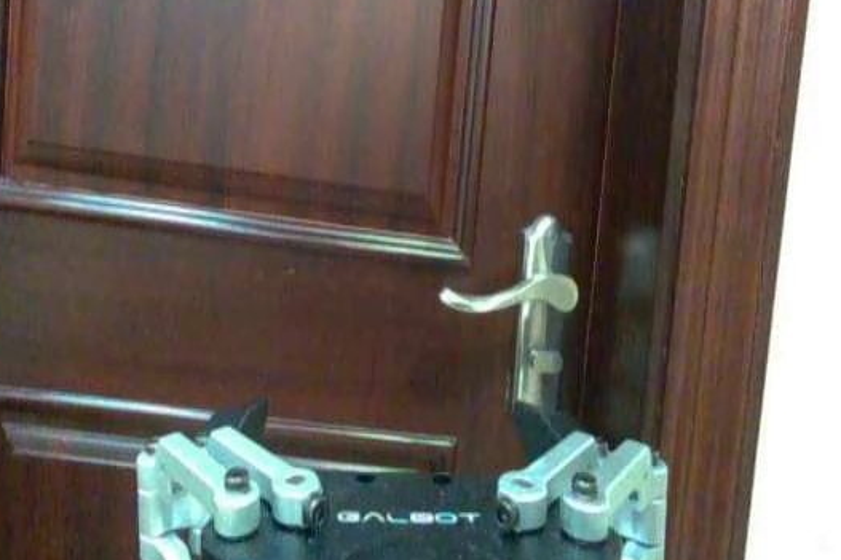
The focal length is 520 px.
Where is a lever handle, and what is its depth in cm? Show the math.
Position in the image: (556, 291)
Edge pixels: (439, 295), (576, 293)
Size in the image = √((576 − 439)² + (295 − 293)²) = 137 px
Real size ≈ 11.9 cm
Depth = focal length × real size ÷ size in the image = 520 × 11.9 ÷ 137 = 45.2 cm
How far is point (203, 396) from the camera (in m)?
0.471
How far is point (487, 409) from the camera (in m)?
0.482
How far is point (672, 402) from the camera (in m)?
0.377
